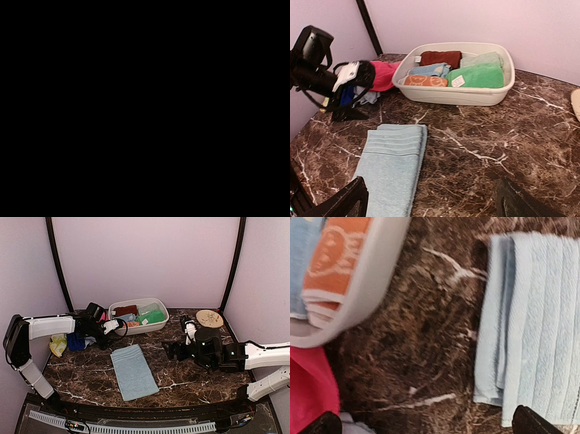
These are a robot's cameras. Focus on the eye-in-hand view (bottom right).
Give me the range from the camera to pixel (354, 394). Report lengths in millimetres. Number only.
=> 222
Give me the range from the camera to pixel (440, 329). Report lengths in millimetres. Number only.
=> 200
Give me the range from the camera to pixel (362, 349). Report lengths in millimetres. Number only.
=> 221
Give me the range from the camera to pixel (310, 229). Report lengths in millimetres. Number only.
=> 181
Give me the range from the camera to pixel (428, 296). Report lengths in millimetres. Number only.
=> 205
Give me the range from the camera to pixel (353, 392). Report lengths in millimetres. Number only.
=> 222
